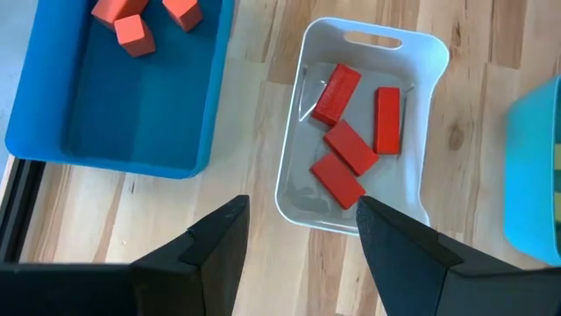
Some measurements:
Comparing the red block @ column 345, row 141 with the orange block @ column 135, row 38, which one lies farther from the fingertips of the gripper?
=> the orange block
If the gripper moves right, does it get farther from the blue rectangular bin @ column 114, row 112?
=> yes
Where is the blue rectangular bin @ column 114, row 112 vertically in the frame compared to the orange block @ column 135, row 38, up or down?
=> down
